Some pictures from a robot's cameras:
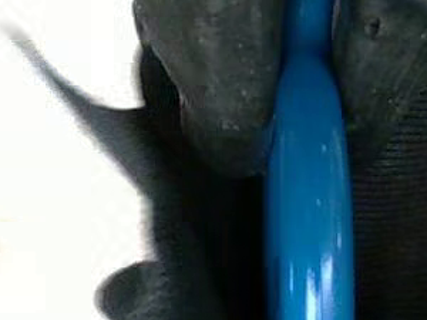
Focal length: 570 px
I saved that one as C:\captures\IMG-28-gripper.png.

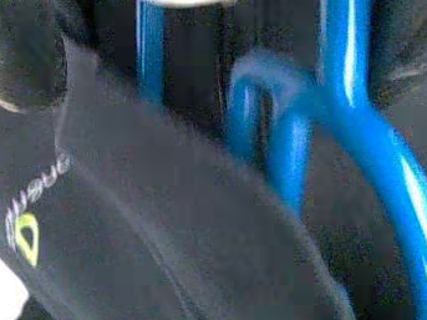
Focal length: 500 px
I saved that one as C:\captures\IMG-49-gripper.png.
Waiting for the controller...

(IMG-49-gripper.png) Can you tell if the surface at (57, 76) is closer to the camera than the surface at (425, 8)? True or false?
False.
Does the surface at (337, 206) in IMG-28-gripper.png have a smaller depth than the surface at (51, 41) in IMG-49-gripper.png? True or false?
True.
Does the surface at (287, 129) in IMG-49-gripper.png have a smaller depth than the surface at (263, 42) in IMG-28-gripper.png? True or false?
False.
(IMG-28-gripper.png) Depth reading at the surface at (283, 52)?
Around 6.8 centimetres.
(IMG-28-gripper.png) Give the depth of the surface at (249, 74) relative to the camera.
Around 6.7 centimetres.
